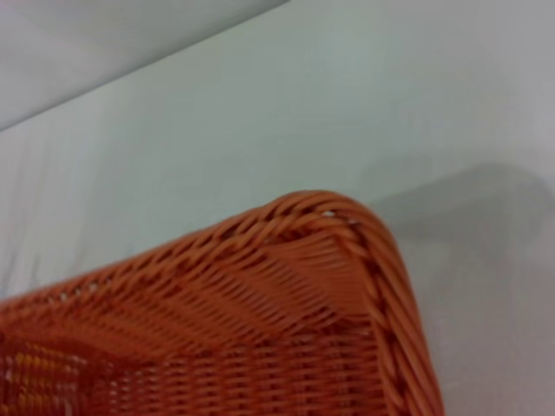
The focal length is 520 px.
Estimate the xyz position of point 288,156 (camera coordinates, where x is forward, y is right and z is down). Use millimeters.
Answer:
(384, 4, -39)

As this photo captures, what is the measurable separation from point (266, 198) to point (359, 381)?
149 mm

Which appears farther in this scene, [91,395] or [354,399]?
[91,395]

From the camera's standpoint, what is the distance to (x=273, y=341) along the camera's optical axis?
0.330 m

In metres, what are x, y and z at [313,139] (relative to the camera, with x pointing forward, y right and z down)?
(0.374, 0.021, -0.050)

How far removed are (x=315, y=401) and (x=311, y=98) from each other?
0.209m

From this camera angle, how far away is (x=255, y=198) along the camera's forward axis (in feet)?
1.286

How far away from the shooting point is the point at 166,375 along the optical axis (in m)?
0.375

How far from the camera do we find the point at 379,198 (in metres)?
0.331

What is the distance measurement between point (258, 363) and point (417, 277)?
4.45 inches

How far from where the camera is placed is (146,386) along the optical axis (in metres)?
0.383

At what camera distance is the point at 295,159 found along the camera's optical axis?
1.245ft

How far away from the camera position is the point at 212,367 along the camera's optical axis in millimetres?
352

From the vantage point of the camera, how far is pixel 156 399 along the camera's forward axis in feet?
1.230

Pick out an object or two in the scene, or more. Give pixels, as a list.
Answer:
- table [346,103]
- basket [295,285]

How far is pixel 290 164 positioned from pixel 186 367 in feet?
0.528
